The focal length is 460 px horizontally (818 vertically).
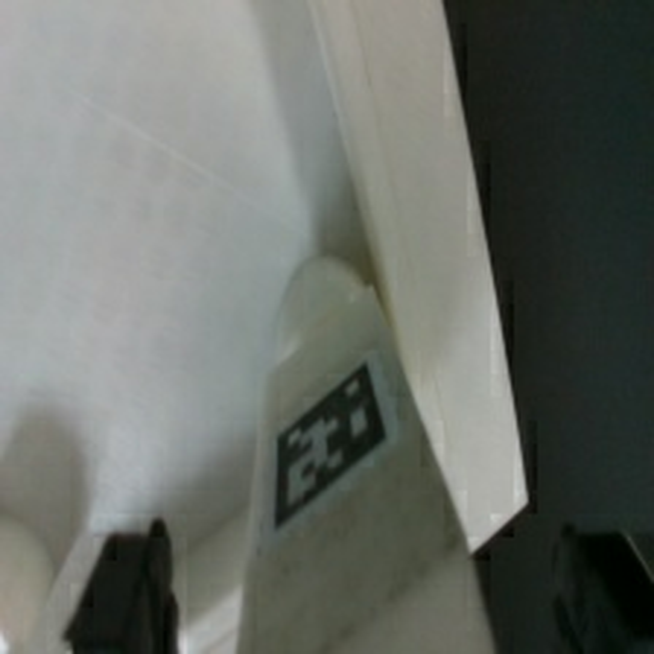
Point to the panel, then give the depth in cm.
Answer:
[147, 235], 13.7 cm

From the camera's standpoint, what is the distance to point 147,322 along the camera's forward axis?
0.141m

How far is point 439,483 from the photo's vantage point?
0.213 ft

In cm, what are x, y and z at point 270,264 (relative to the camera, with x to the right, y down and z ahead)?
(-1.9, -1.0, 14.3)

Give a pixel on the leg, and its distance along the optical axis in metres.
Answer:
(345,439), 0.083 metres

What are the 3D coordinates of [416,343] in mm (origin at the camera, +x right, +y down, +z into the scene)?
(23, 3, 127)

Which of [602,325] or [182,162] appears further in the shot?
[602,325]

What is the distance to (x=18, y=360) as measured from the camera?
138mm

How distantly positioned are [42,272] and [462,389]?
123 millimetres

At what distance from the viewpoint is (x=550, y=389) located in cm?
16.8

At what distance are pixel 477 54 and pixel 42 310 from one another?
0.451 feet

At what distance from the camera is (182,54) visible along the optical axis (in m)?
0.129

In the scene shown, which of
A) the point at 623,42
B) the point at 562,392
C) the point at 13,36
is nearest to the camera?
the point at 13,36

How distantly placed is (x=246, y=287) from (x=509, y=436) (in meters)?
0.083

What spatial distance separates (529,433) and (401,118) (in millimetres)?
93

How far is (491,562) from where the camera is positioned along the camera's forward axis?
0.178m

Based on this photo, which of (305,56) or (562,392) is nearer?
(305,56)

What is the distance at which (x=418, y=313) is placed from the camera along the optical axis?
126mm

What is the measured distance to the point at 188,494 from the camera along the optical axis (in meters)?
0.153
